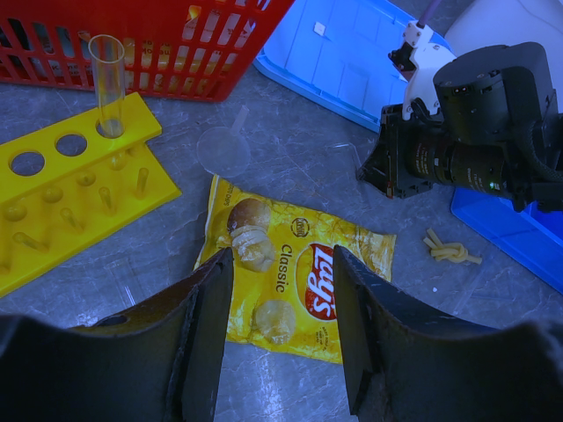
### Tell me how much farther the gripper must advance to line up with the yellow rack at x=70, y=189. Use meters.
0.14

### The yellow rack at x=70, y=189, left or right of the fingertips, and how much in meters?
0.20 to the left

